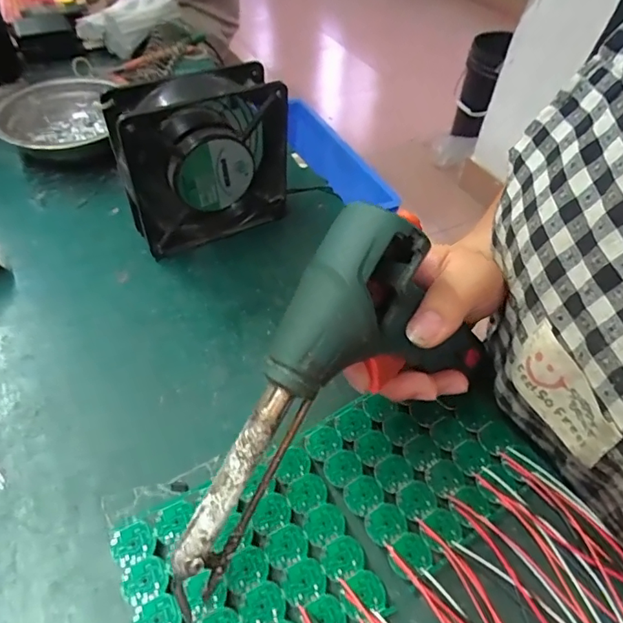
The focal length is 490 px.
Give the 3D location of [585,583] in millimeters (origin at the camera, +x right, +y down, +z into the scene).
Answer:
(138, 137, 245)

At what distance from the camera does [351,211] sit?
0.665 ft

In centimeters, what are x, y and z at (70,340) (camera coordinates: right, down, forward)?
(-16.1, 1.9, 32.5)

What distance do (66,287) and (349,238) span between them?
9.92 inches

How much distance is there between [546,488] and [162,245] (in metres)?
0.31

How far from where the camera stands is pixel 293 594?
22.7cm

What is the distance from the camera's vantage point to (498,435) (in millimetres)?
289

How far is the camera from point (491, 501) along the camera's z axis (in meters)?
0.26

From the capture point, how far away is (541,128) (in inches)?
9.89

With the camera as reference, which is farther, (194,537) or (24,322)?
(24,322)

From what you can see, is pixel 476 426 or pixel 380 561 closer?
pixel 380 561

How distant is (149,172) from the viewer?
0.34 meters

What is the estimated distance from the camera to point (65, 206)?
426 mm

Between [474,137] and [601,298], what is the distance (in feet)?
6.46

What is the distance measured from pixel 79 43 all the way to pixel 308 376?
639 millimetres

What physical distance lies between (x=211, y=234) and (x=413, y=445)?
23.5 centimetres

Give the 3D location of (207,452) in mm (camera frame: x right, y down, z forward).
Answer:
(-60, 81, 281)

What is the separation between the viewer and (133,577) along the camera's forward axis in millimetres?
228

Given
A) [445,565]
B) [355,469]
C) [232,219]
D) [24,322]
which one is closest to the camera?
[445,565]

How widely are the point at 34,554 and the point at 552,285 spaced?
0.28m

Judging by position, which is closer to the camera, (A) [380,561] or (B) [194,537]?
(B) [194,537]

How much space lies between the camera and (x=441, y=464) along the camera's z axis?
275 millimetres

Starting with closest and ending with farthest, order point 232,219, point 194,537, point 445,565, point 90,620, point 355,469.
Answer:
1. point 194,537
2. point 90,620
3. point 445,565
4. point 355,469
5. point 232,219
